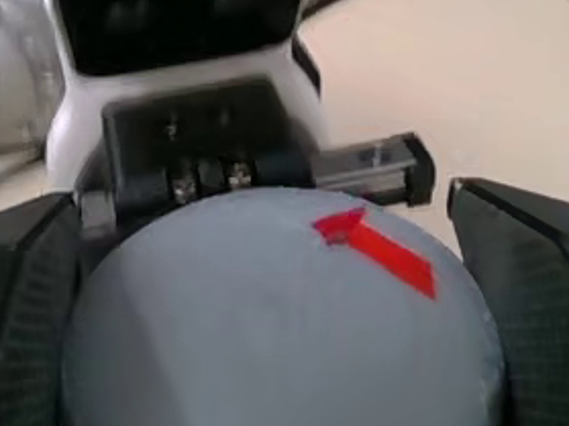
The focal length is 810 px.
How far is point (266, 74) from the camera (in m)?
0.166
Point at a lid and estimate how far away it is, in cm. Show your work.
Position in the image: (278, 337)
Opposite edges: (64, 389), (498, 389)
Apparent size = 498 − 64 = 434 px
Physical size ≈ 4.4 cm
Distance = focal length × physical size ÷ apparent size = 810 × 4.4 ÷ 434 = 8.2 cm
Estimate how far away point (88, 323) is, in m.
0.089
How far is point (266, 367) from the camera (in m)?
0.080
